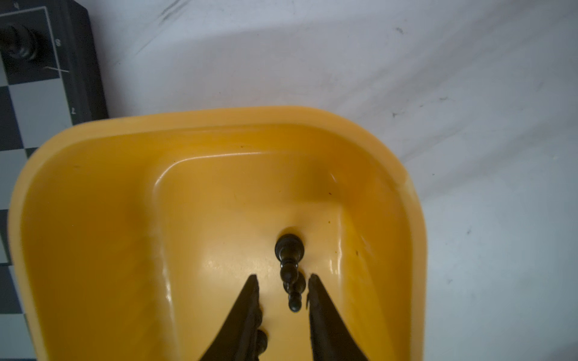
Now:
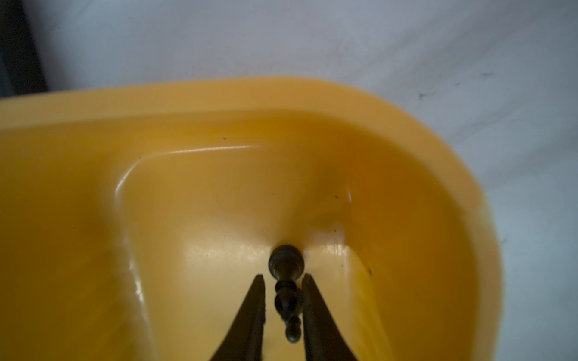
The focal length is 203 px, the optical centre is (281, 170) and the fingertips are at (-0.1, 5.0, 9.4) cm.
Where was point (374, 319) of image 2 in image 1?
[361, 293]
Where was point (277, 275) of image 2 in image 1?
[281, 256]
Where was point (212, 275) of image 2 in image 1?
[228, 260]
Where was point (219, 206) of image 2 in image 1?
[236, 201]
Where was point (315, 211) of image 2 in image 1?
[312, 205]
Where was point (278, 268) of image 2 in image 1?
[282, 251]
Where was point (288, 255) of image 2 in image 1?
[290, 241]
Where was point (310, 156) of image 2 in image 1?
[308, 160]
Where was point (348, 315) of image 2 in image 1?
[342, 296]
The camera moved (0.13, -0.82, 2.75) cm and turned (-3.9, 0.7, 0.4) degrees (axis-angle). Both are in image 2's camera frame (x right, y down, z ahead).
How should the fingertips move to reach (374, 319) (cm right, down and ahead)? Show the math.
Match in image 1: (361, 293)
Lens distortion: small
With the camera's turn undone = (361, 293) rotated by (3.9, -0.7, -0.4) degrees = (356, 274)
Shift in y = 274 - 319 = -45 px
Pixels from centre = 274 - 170 = 104 px
Depth = (focal length * move down - pixels from centre * move ahead) / shift = (203 * (-0.82) - 104 * 2.75) / (-45) = (-166.46 - 286) / (-45) = -452.46 / (-45) = 10.1 cm
Right of the camera ~ 4.6 cm
Down from the camera ~ 7.0 cm
From the fingertips = (right, down, depth) - fingertips = (4.6, 7.0, 10.1) - (-0.1, 5.0, 9.4) = (4.7, 2.0, 0.7) cm
Between the fingers? no
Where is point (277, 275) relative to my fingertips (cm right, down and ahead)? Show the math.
Match in image 1: (281, 256)
Lens distortion: small
With the camera's turn undone = (281, 256) rotated by (3.9, -0.7, -0.4) degrees = (279, 240)
Shift in y = 240 - 275 = -35 px
Pixels from centre = 240 - 170 = 70 px
Depth = (focal length * move down - pixels from centre * move ahead) / shift = (203 * (-0.82) - 70 * 2.75) / (-35) = (-166.46 - 192.5) / (-35) = -358.96 / (-35) = 10.3 cm
Right of the camera ~ -0.2 cm
Down from the camera ~ 5.0 cm
From the fingertips = (right, down, depth) - fingertips = (-0.2, 5.0, 10.3) - (-0.1, 5.0, 9.4) = (-0.1, 0.0, 0.9) cm
Between the fingers? maybe
